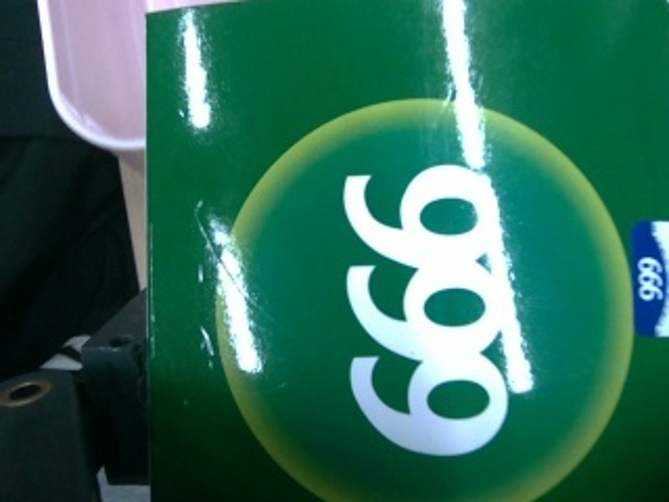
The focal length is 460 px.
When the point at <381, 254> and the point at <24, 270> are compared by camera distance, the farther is the point at <24, 270>.
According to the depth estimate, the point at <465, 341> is 2.5 in from the camera.
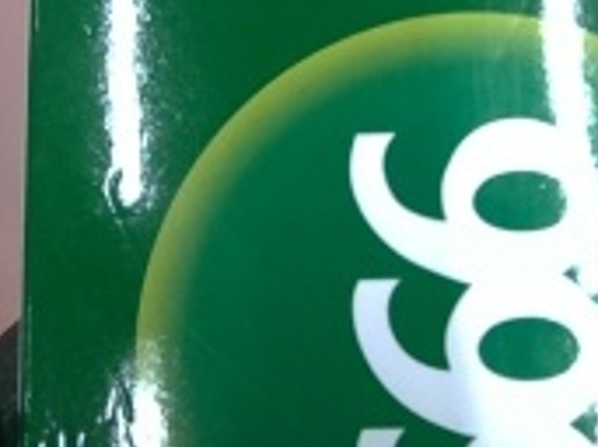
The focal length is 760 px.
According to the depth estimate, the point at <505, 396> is 2.5 in from the camera.
